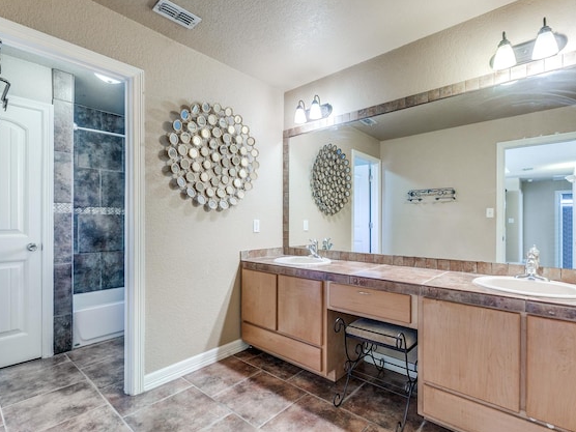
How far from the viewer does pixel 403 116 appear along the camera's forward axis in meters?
2.25

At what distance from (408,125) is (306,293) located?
1.47 meters

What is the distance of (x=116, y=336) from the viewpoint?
10.3 feet

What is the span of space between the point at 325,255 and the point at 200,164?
4.40 feet

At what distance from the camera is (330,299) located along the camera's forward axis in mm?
2045

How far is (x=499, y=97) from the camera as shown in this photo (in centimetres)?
184

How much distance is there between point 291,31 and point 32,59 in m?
2.13

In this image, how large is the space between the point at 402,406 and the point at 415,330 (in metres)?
0.49

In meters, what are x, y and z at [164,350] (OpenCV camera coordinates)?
(-0.89, 0.98, 2.24)

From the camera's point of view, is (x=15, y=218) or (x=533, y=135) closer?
(x=533, y=135)

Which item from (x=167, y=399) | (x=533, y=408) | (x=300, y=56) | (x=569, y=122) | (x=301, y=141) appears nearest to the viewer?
(x=533, y=408)

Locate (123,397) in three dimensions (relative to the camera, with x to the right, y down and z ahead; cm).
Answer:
(-107, 119, 204)

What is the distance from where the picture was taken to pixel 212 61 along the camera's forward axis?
2.52 metres

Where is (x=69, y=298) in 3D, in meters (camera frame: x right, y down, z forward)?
(-1.91, 0.73, 2.76)

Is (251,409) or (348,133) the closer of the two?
(251,409)

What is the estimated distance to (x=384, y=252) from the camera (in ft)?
7.82

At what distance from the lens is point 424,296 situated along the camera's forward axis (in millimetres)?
1622

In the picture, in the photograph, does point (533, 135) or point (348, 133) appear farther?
point (348, 133)

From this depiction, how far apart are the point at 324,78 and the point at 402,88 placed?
78 cm

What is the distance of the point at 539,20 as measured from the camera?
65.7 inches

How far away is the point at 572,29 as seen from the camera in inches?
61.9

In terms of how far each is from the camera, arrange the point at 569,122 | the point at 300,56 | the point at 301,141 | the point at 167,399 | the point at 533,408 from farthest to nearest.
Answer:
the point at 301,141, the point at 300,56, the point at 167,399, the point at 569,122, the point at 533,408

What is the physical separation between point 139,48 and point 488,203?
8.37ft
